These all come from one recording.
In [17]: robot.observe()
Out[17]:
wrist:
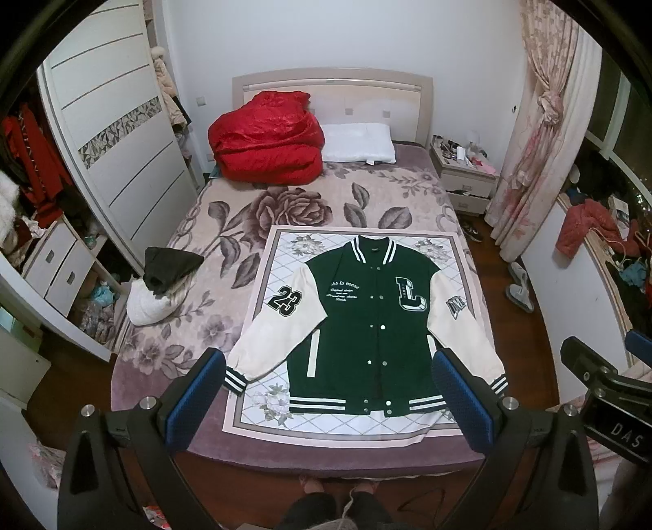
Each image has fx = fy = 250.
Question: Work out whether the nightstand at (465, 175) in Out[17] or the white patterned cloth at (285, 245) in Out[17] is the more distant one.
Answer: the nightstand

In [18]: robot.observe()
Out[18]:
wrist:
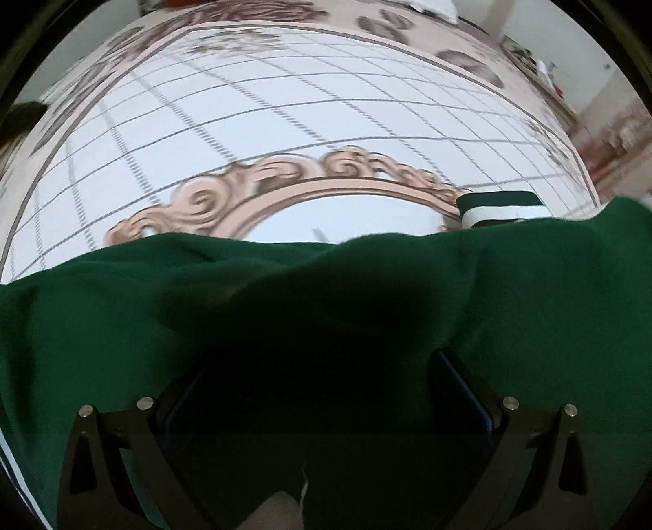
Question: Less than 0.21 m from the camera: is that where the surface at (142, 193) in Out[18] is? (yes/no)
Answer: yes

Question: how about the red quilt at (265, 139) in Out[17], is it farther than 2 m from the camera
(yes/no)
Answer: no

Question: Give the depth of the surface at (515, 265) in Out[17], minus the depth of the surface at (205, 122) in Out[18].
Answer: 1.404 m

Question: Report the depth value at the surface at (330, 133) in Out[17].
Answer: 1.587 m

